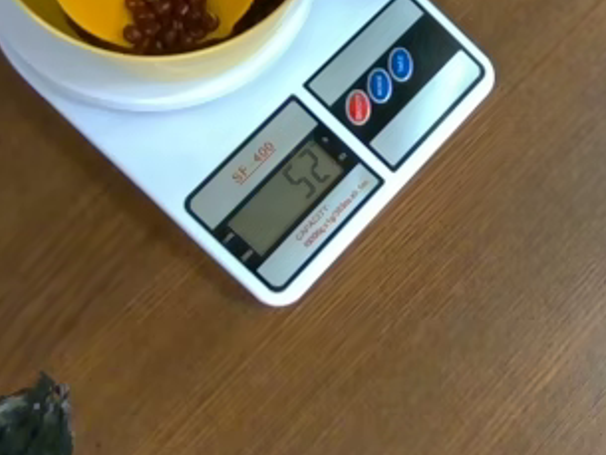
**Question:** How far back from the lens is the surface at (x=96, y=428)?
**Answer:** The camera is 28.1 centimetres from the surface at (x=96, y=428).

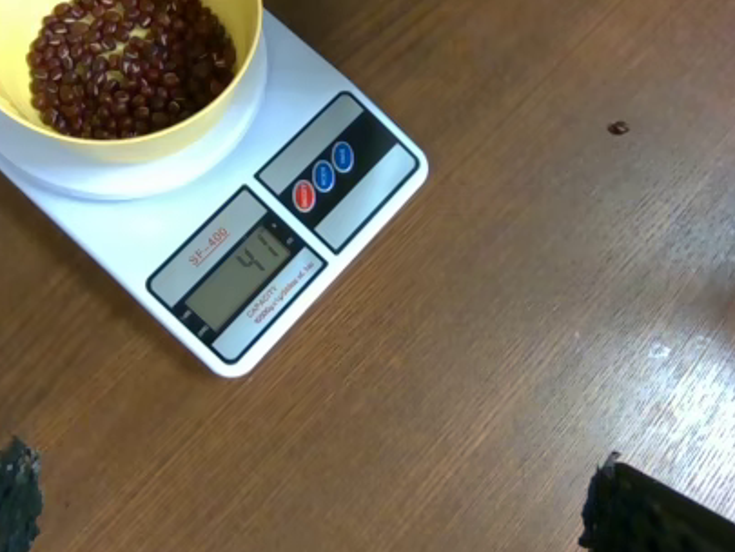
**Question:** How far back from the lens is the scale seen at (x=244, y=278)?
**Answer:** The camera is 27.4 centimetres from the scale seen at (x=244, y=278).

